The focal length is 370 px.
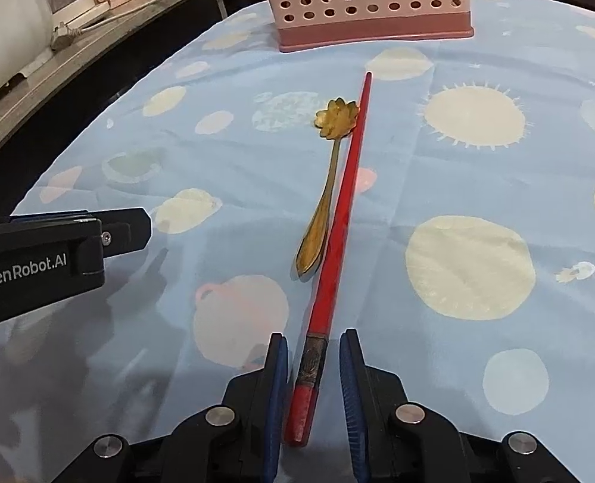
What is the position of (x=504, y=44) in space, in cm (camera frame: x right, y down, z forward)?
(17.6, -17.3, 24.9)

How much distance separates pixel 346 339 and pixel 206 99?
243 mm

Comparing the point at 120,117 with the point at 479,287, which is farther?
the point at 120,117

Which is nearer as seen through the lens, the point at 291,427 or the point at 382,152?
the point at 291,427

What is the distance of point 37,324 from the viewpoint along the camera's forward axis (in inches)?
6.72

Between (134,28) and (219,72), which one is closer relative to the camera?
(219,72)

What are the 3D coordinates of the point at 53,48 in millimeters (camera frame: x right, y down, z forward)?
(-362, -286, 400)

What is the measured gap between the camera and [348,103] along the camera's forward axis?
210mm

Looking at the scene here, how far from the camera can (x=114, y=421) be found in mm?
127

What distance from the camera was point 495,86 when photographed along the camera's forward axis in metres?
0.207

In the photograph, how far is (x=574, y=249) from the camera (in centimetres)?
12.5

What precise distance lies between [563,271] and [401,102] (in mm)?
145

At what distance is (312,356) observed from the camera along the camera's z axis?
12.5 cm

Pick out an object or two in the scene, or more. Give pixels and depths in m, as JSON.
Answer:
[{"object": "red chopstick", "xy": [342, 211], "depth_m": 0.168}, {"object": "gold spoon", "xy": [326, 182], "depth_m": 0.185}]

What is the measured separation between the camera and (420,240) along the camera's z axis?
149mm

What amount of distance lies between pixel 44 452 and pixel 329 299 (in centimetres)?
15.2

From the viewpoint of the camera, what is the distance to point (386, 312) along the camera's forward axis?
0.132m

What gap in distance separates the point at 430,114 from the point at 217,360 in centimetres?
17.8
